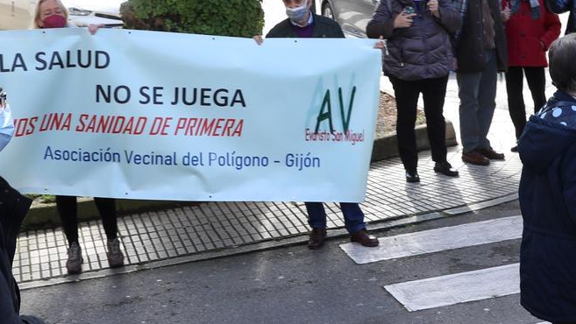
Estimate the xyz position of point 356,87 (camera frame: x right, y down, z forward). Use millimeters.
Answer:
(478, -526, 7740)

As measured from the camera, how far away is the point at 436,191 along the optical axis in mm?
9236

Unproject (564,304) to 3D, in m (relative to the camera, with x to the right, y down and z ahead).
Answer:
(1.01, 0.52, 4.07)

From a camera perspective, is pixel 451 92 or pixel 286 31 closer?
pixel 286 31

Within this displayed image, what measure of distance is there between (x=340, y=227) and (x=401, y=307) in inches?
74.7

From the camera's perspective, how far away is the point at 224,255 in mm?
7919

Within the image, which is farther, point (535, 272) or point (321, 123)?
point (321, 123)

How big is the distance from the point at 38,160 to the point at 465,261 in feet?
9.97

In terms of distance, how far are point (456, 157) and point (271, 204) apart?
2.22 metres

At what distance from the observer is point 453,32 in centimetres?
946

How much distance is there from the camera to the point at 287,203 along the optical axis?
9252mm

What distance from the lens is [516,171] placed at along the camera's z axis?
9832mm

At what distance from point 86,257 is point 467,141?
3853 mm

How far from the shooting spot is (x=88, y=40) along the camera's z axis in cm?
759

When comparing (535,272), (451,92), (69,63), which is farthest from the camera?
(451,92)

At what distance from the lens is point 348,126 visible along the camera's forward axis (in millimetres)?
7763

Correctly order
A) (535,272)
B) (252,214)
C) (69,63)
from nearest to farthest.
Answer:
(535,272)
(69,63)
(252,214)

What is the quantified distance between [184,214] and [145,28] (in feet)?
6.06

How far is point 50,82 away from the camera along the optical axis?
7.58 metres

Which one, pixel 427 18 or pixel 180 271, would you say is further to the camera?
pixel 427 18

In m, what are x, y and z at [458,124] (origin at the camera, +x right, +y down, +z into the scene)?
(1.84, -0.40, 12.04)

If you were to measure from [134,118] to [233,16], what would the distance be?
8.07ft

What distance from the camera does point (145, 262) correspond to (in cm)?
786
